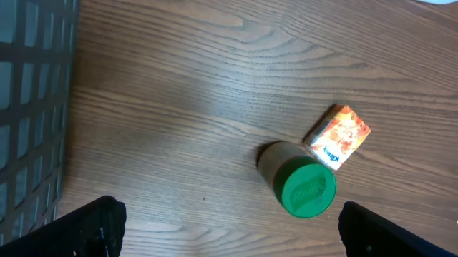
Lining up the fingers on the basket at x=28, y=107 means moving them 5.3 inches to the left and 0.7 inches up.
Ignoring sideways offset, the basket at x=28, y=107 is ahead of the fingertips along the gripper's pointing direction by 2.9 inches.
